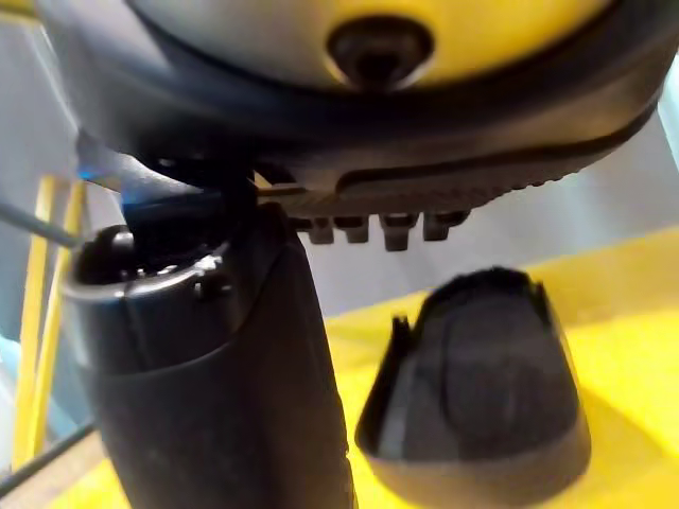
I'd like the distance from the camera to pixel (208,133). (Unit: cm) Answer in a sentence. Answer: Pixel (208,133) appears at a camera distance of 5.3 cm.
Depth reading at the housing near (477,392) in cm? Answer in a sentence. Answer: The camera sees the housing near (477,392) at a depth of 19.6 cm.
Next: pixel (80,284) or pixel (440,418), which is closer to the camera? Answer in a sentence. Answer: Comparing how far pixel (80,284) and pixel (440,418) are from the camera, the nearer is pixel (80,284).
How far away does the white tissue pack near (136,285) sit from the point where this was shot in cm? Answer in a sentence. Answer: No white tissue pack in view, so I can't say.
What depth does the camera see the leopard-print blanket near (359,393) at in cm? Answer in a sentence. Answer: The camera can't see the leopard-print blanket from here.
